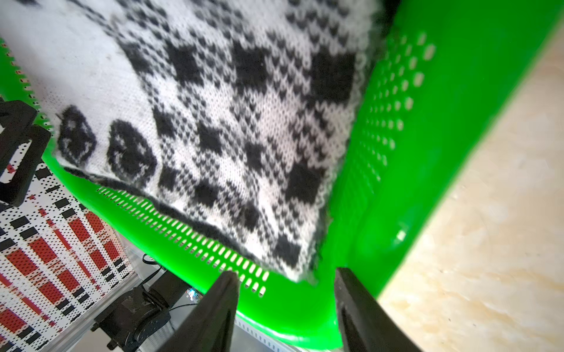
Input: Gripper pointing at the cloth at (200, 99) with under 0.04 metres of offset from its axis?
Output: no
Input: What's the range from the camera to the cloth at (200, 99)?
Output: 0.137 metres
